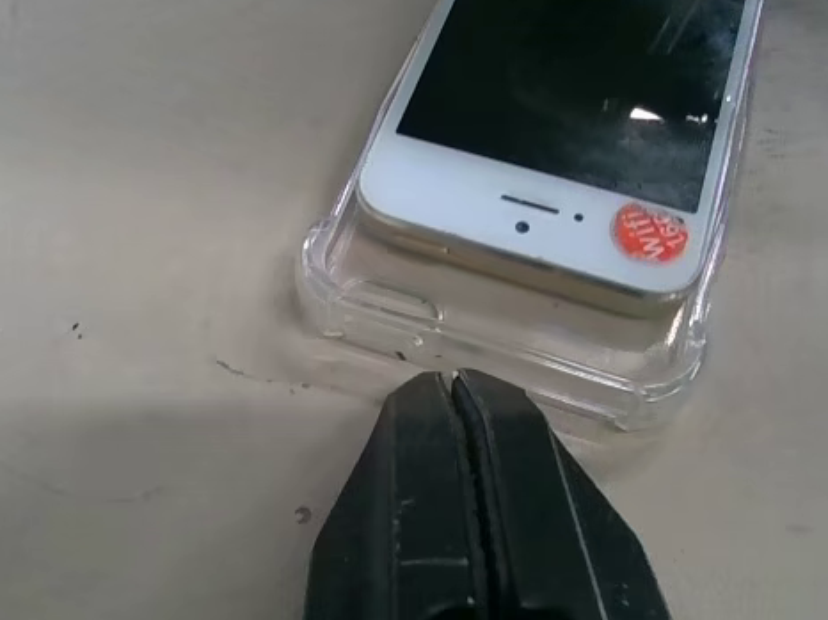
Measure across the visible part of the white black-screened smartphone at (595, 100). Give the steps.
Actual size ≈ 5.5 cm
Edge pixels: (409, 64), (737, 128)
Size in the image = √((737 − 409)² + (128 − 64)²) = 334 px
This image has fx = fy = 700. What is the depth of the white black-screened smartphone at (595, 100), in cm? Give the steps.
Depth = focal length × actual size / size in the image = 700 × 5.5 / 334 = 11.5 cm
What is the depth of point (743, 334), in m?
0.112
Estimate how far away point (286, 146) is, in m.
0.126
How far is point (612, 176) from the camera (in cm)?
10.8
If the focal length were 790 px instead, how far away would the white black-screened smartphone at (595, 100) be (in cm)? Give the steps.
Depth = focal length × actual size / size in the image = 790 × 5.5 / 334 = 13.0 cm
